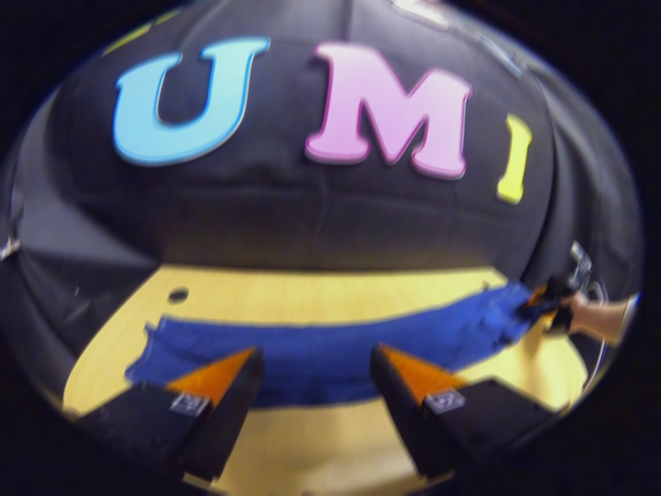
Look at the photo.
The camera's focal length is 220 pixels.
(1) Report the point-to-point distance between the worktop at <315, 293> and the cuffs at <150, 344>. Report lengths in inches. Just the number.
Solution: 15.2
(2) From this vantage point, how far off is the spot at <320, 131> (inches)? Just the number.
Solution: 13.0
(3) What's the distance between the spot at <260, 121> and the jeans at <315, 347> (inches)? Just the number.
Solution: 17.6
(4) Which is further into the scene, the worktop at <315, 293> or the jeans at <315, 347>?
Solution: worktop
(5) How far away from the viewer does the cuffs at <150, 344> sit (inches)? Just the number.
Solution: 10.5
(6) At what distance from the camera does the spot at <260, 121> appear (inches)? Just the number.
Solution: 11.9
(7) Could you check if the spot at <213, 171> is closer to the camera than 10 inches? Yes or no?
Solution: no
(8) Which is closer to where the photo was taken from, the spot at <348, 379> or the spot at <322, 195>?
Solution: spot at <348, 379>
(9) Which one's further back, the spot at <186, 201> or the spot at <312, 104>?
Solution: spot at <186, 201>
